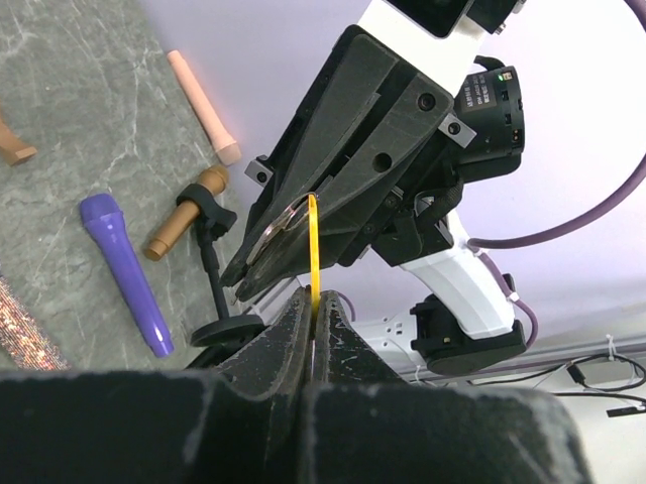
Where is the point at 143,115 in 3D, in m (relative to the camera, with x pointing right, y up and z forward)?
(-0.297, 0.211, 0.734)

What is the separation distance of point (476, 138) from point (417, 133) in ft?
0.341

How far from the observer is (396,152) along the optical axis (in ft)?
0.615

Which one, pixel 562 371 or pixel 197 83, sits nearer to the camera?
pixel 562 371

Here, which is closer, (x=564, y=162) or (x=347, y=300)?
(x=564, y=162)

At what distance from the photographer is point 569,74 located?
65.0 centimetres

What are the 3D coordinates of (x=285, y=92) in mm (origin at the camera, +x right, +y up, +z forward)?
(-68, 274, 799)

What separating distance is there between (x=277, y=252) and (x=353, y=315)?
0.789 meters

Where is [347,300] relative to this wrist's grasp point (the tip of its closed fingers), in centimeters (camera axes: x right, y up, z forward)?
(5.5, -10.7, 77.7)

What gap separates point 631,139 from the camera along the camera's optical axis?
25.94 inches

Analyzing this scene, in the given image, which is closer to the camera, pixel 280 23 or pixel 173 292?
pixel 173 292

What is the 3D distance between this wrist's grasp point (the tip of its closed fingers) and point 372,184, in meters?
0.062

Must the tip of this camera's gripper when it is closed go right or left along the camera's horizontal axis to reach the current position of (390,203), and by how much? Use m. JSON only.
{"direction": "right", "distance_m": 0.035}

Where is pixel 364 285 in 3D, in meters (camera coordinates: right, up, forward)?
(0.087, -0.090, 0.894)

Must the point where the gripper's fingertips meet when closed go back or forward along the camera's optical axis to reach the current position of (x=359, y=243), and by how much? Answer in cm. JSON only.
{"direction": "forward", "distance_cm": 7.9}

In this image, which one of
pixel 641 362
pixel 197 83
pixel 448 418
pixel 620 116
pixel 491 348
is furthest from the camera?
pixel 197 83

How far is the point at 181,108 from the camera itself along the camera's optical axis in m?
0.813

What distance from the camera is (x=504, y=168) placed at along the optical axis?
0.298 m

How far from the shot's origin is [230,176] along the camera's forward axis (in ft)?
2.914

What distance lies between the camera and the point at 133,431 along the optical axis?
3.2 cm

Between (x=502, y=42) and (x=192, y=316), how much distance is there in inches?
25.38

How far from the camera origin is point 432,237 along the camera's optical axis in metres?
0.346

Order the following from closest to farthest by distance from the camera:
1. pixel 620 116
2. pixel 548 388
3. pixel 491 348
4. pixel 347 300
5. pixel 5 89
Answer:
1. pixel 491 348
2. pixel 5 89
3. pixel 620 116
4. pixel 548 388
5. pixel 347 300

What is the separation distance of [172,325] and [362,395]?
0.675 m

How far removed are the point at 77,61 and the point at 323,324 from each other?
2.364ft

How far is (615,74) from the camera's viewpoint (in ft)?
2.074

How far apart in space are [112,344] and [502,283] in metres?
0.487
